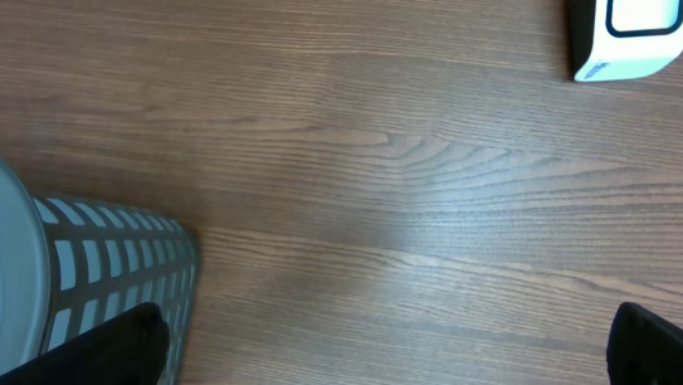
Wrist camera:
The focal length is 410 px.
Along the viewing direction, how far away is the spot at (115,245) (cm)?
Approx. 27.6 centimeters.
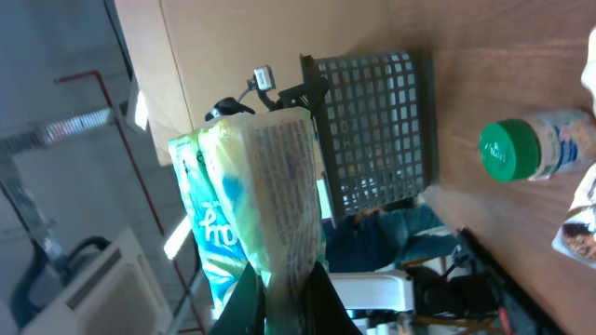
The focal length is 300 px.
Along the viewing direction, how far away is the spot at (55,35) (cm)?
Approx. 282.2 centimeters.
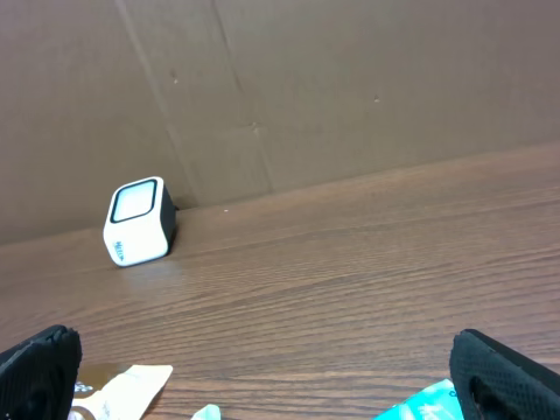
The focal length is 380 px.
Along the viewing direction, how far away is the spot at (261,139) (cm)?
Approx. 62.6 centimeters.
